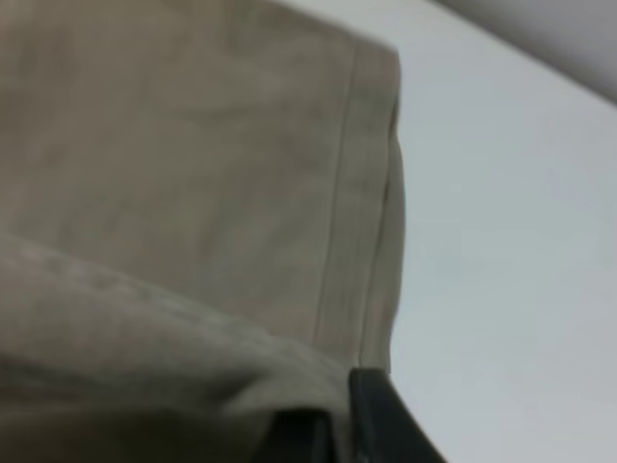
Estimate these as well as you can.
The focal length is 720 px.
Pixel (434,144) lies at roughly 345 mm from the camera.
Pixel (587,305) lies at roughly 336 mm from the camera.
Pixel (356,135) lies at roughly 336 mm from the camera.
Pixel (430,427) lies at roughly 288 mm from the camera.
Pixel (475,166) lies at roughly 348 mm from the camera.
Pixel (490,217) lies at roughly 339 mm from the camera.
